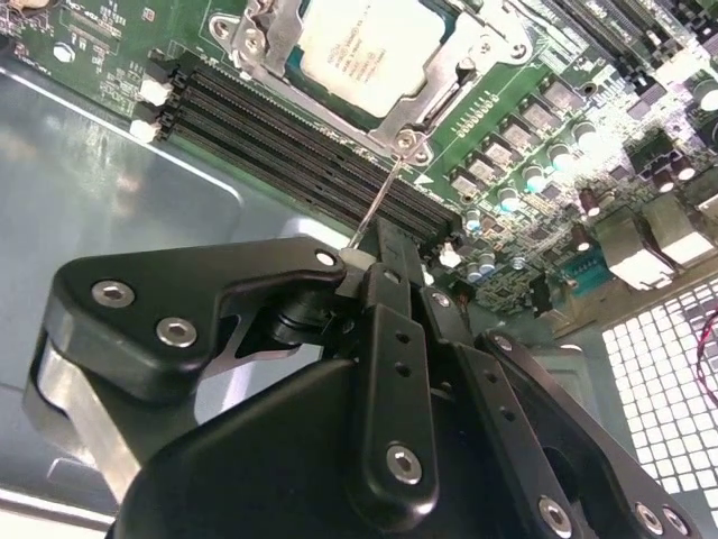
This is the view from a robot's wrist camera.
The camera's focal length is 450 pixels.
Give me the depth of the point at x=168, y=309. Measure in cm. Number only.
7.5
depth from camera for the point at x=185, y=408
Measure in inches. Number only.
2.9
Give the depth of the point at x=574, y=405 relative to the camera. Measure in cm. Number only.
10.6
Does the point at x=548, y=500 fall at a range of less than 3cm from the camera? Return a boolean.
False
